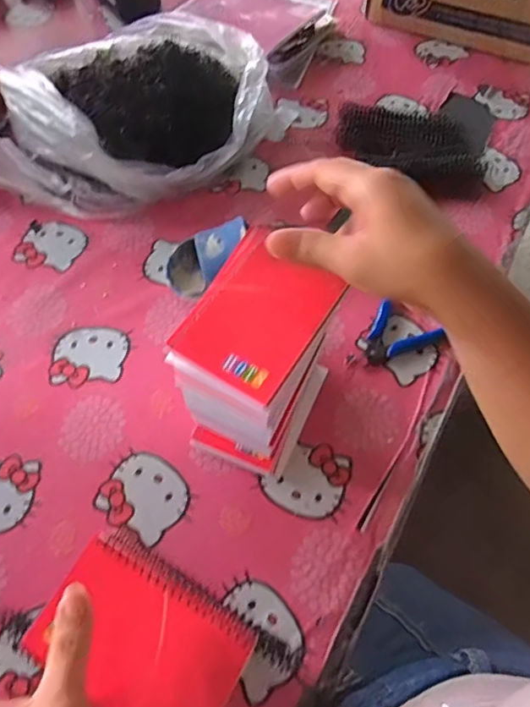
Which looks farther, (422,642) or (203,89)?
(203,89)

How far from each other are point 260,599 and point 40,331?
358 millimetres

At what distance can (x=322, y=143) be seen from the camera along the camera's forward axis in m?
0.711

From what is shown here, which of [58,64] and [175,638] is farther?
[58,64]

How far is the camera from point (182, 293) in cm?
57.7

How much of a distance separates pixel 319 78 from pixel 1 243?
53.9cm

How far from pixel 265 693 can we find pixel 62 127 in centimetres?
61.4

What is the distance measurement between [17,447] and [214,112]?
0.460m

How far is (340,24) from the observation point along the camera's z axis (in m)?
0.869

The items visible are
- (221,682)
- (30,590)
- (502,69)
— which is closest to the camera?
(221,682)

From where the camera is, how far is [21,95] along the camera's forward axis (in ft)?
2.052

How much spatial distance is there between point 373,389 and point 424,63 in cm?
59.2

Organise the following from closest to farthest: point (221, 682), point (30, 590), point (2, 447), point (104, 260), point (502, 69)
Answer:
point (221, 682), point (30, 590), point (2, 447), point (104, 260), point (502, 69)

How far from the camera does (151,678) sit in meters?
0.319

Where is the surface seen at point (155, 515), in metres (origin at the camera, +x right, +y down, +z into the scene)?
(-0.101, 0.149, 0.464)

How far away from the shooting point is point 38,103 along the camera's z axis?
610 millimetres

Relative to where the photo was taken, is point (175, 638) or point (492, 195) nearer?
point (175, 638)

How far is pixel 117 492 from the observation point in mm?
472

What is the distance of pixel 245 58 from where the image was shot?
0.683m

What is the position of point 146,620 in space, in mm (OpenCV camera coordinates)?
(-79, 177, 334)

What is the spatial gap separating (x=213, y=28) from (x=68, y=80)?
0.209 m

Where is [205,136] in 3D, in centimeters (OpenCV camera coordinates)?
(-7.4, -26.6, 63.0)

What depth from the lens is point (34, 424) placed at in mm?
498
